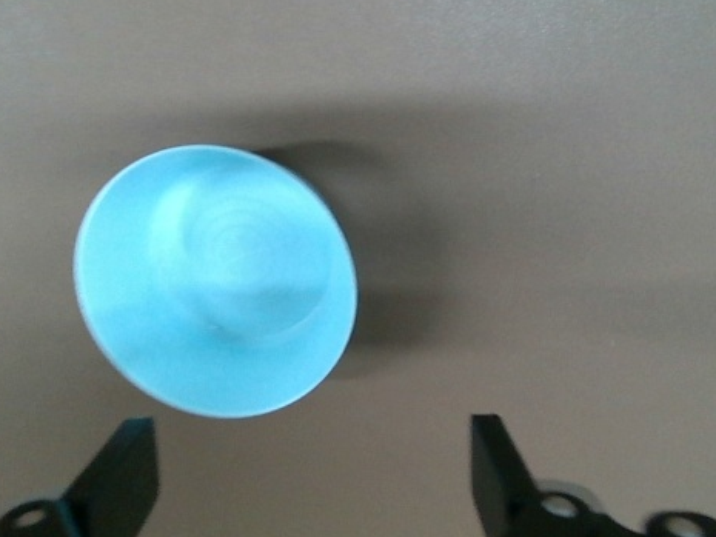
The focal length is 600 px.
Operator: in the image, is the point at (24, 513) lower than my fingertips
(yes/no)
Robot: Yes.
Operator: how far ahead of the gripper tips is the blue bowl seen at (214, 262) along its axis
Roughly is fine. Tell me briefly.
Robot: Something like 0.13 metres.
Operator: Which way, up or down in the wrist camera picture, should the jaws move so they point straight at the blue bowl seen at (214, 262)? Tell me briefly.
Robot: Up, in the camera frame.
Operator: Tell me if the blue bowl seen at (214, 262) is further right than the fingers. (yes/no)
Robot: No
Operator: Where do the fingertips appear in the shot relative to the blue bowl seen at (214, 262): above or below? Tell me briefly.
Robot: The fingertips appear below the blue bowl seen at (214, 262) in the shot.
